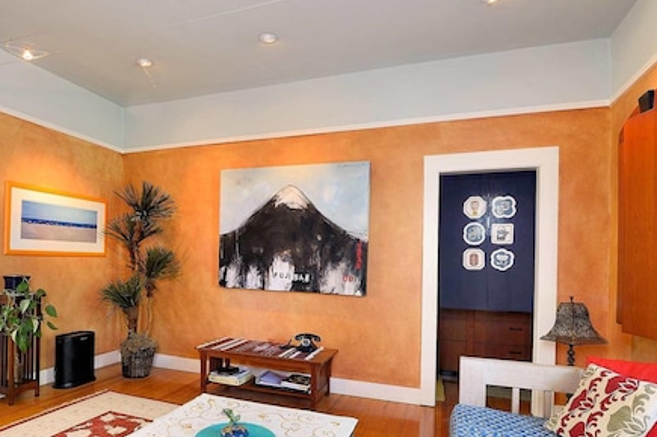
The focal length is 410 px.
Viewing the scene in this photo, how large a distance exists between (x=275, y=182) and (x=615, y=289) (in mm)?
2995

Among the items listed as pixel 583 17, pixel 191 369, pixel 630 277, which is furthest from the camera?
pixel 191 369

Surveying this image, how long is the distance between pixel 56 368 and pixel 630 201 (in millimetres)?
4824

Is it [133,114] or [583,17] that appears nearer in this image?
[583,17]

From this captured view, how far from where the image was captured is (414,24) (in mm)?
3478

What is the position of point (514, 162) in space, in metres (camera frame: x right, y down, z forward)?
(1.53, -0.45, 3.82)

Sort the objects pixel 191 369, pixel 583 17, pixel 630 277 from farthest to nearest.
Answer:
pixel 191 369
pixel 583 17
pixel 630 277

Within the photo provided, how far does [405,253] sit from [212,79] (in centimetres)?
261

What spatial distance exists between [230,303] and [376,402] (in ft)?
5.96

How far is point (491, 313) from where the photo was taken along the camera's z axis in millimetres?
4763

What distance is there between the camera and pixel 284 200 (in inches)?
167

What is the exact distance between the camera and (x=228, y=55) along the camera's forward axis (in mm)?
3793

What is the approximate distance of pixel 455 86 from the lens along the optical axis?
13.2ft

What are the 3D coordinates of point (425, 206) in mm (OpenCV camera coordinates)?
(845, -88, 3960)

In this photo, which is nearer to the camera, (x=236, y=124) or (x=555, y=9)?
(x=555, y=9)

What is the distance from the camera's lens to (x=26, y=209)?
11.7 ft

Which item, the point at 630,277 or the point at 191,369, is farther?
the point at 191,369

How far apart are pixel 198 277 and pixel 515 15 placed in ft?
12.1

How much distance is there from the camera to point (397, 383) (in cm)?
387

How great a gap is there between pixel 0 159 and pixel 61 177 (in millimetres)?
629

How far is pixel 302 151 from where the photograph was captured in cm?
429

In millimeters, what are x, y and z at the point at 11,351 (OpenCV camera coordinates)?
(-2726, 1135, 3055)

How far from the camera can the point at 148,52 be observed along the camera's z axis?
12.0 feet
